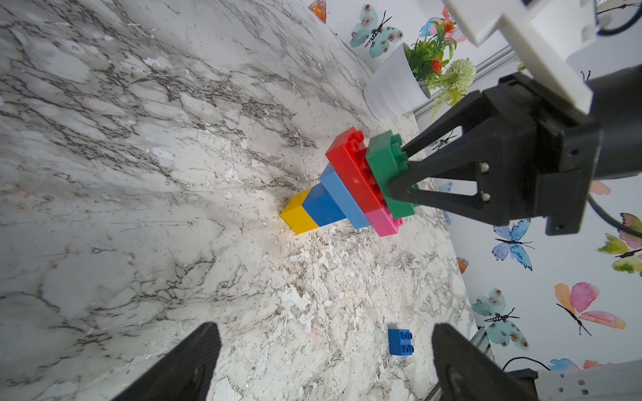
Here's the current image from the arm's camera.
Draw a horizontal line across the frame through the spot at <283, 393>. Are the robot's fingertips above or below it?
above
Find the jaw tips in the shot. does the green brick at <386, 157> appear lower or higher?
higher
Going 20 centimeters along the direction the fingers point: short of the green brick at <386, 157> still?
no
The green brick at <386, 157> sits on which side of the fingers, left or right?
right
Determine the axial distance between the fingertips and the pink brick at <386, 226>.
4.1 inches
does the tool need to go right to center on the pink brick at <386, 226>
yes
